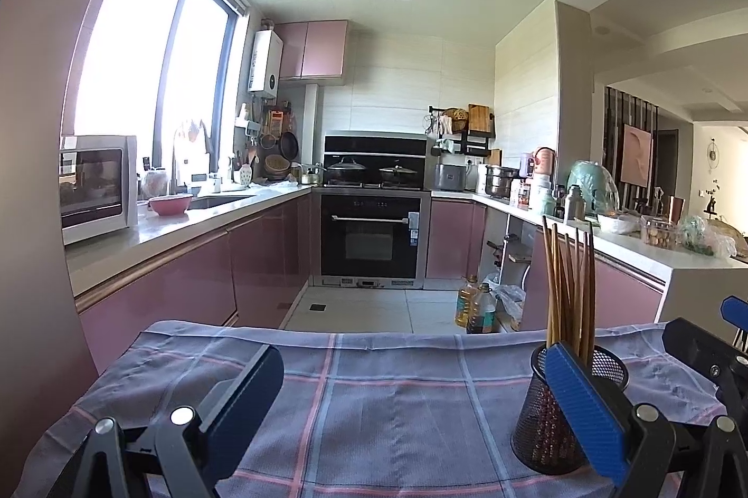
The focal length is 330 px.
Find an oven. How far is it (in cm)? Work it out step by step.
Position in the image: (374, 233)
Opposite edges: (319, 235), (427, 240)
Span in pixels = √((427 - 319)² + (240 - 235)²) = 108 px
True span ≈ 83.0 cm
Depth = focal length · true span / span in pixels = 330 · 83.0 / 108 = 253.6 cm
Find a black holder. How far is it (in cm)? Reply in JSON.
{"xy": [543, 442], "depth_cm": 22.3}
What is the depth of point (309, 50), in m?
2.279
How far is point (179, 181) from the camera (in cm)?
125.7
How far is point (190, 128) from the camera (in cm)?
115.1
